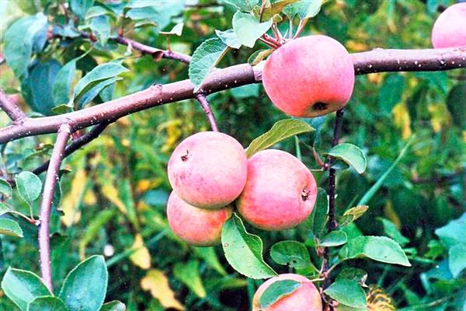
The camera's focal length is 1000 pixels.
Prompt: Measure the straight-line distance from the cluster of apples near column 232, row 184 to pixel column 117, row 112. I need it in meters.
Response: Close to 0.137 meters.

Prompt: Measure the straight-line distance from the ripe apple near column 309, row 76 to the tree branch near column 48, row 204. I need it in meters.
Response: Close to 0.224 meters.

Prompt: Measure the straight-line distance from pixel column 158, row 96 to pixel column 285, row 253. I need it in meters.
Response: Close to 0.175 meters.

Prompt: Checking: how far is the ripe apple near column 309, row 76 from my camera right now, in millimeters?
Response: Looks like 757 millimeters.

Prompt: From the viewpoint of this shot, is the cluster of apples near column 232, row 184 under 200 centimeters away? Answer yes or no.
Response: Yes.

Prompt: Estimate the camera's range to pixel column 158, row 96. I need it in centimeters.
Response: I'd say 84.8 centimeters.

